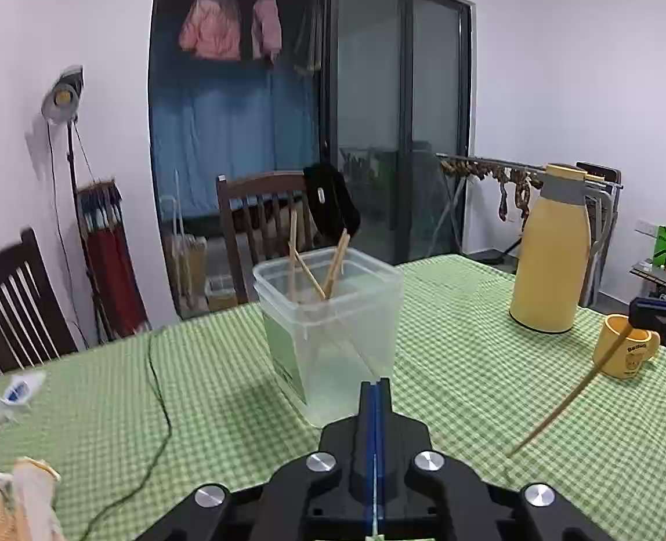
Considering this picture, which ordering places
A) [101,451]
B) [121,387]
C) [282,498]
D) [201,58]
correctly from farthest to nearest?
[201,58], [121,387], [101,451], [282,498]

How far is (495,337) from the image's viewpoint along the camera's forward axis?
59.2 centimetres

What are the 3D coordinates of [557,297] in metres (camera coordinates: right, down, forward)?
(0.415, 0.044, 0.568)

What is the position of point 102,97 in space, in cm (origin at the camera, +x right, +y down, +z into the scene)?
(-118.3, -89.1, 136.8)

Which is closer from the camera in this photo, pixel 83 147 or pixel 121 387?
pixel 121 387

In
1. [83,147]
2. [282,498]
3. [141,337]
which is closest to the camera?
[282,498]

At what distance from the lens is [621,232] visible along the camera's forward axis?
195.8cm

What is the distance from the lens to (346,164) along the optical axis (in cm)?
242.5

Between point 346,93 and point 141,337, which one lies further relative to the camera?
point 346,93

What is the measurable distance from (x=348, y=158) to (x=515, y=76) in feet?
5.496

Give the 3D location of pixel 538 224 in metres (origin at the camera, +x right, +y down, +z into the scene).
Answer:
(0.369, -0.091, 0.567)

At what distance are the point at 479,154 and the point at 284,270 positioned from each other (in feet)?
9.149

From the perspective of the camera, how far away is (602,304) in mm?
2087

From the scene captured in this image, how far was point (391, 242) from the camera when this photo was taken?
2.828 meters

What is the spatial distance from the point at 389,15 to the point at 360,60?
453 mm

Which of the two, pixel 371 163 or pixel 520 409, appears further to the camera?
pixel 371 163

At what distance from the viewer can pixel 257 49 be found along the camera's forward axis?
2237mm

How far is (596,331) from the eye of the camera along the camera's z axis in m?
0.581

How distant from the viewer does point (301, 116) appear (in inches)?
123.58

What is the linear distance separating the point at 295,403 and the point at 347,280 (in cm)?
18.8

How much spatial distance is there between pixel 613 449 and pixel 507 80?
122.83 inches

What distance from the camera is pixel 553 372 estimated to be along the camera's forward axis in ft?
1.571

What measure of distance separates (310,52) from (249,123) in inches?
35.25
